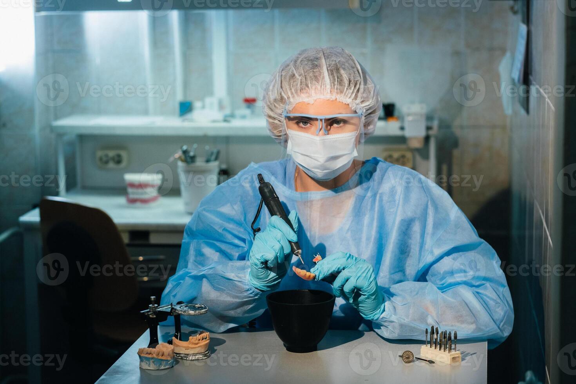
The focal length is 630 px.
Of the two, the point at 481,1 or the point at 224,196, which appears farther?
the point at 481,1

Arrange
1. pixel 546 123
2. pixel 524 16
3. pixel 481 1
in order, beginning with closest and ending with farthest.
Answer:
pixel 546 123
pixel 524 16
pixel 481 1

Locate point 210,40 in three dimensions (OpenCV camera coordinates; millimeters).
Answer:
(-348, -678, 2836)

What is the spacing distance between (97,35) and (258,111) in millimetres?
806

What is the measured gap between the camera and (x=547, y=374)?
1411 mm

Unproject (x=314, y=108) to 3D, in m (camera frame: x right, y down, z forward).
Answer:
(0.06, -0.19, 1.43)

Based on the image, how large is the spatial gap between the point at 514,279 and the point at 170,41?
179cm

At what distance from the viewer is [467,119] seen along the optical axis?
2791 millimetres

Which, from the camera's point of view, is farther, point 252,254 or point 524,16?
point 524,16

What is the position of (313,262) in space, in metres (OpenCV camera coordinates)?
(0.06, 0.16, 1.45)

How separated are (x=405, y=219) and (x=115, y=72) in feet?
6.19

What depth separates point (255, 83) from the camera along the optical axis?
283 centimetres

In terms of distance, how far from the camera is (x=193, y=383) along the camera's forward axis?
1060 mm

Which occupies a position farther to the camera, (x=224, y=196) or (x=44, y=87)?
(x=44, y=87)

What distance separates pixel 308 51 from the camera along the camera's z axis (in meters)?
1.51

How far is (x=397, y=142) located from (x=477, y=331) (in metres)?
1.64

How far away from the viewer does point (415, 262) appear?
56.7 inches

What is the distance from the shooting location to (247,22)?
281 cm

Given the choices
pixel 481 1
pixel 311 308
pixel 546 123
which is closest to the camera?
pixel 311 308

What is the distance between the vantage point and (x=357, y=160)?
5.16ft

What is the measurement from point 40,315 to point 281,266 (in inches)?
68.1

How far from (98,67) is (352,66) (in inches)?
68.6

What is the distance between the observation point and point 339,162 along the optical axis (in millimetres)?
1454
